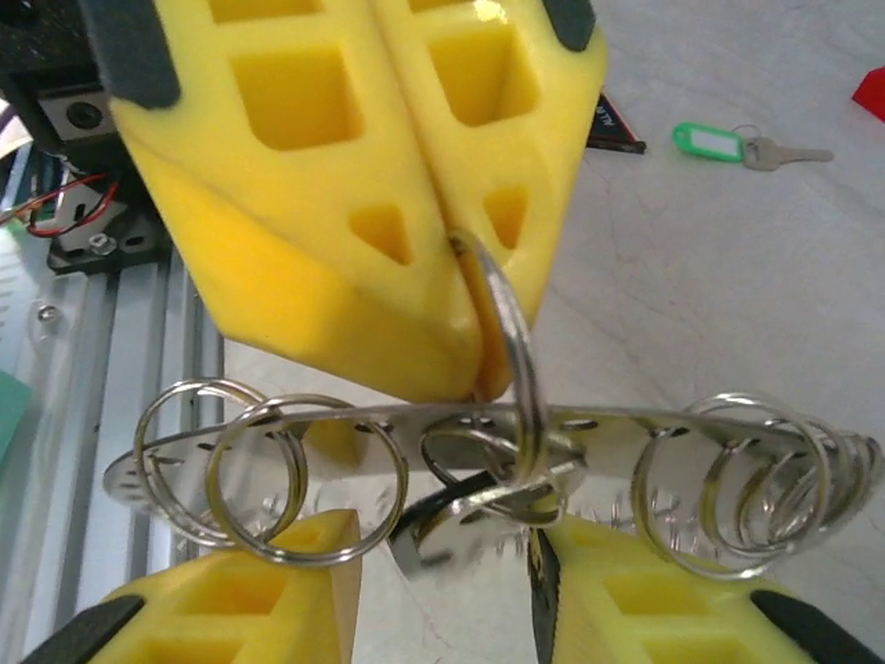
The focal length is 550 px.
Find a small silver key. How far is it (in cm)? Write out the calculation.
Location: (764, 155)
Opposite edges: (744, 154), (833, 154)
Size in pixels = 833 - 744 = 89 px
Actual size ≈ 5.3 cm
Depth = focal length · actual size / size in pixels = 550 · 5.3 / 89 = 32.8 cm
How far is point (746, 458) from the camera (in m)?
0.072
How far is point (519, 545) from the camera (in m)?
0.222
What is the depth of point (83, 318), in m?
0.299
